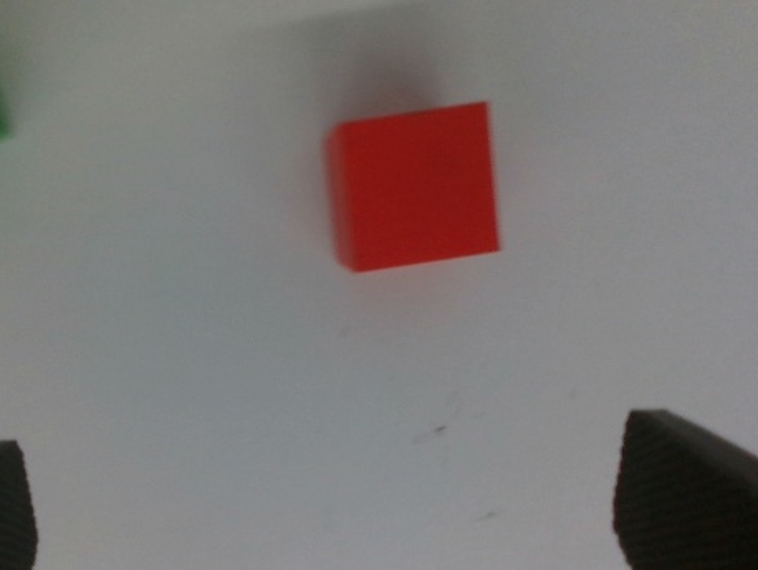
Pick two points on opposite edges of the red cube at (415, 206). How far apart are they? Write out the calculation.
True size ≈ 4.9 cm
Opposite edges: (403, 114), (423, 263)
Size in pixels = √((423 − 403)² + (263 − 114)²) = 150 px
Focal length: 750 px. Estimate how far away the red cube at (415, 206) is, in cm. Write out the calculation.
Depth = focal length × true size / size in pixels = 750 × 4.9 / 150 = 24.5 cm
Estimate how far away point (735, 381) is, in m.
0.30
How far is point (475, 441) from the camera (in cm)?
30.2
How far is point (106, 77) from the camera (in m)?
0.28
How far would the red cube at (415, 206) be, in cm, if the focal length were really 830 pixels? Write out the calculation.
Depth = focal length × true size / size in pixels = 830 × 4.9 / 150 = 27.1 cm
